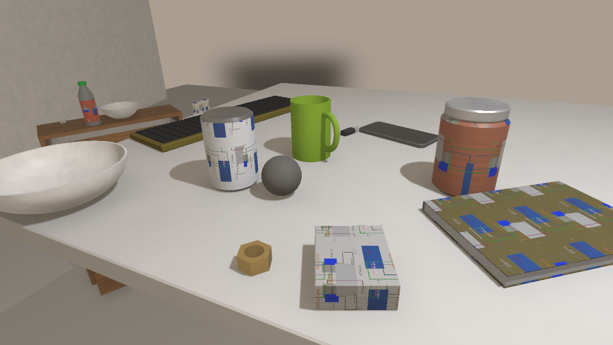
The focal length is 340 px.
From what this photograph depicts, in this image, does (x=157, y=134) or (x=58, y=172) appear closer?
(x=58, y=172)

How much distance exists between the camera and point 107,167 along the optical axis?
0.55 metres

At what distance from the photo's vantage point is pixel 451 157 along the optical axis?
45.5cm

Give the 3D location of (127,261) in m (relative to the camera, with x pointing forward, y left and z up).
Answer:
(0.367, 0.190, -0.094)

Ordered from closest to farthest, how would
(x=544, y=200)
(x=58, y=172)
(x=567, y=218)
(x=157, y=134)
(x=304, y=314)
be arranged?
1. (x=304, y=314)
2. (x=567, y=218)
3. (x=544, y=200)
4. (x=58, y=172)
5. (x=157, y=134)

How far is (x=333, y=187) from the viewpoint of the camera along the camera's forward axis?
0.51 m

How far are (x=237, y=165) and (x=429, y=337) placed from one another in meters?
0.32

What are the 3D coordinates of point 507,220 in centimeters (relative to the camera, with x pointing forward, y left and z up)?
(39.5, -23.0, -5.5)

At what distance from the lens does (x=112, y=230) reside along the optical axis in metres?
0.42

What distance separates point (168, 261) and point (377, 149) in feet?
1.38

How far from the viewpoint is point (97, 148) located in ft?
1.84

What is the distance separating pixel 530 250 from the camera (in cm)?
34.6

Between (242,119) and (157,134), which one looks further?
(157,134)

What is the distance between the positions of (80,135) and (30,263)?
83.9 cm

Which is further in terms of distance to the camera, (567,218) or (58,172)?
(58,172)

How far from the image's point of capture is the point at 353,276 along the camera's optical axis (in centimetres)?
29.7

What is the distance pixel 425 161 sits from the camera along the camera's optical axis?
589mm

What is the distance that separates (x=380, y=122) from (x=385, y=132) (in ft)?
0.24

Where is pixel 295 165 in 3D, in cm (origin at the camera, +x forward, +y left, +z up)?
(47.1, 1.4, 0.9)

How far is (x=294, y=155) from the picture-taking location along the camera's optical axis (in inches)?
24.04

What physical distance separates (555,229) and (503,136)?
0.12 m

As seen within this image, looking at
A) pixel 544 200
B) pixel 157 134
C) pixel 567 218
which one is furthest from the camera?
pixel 157 134

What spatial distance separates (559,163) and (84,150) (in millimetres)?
781
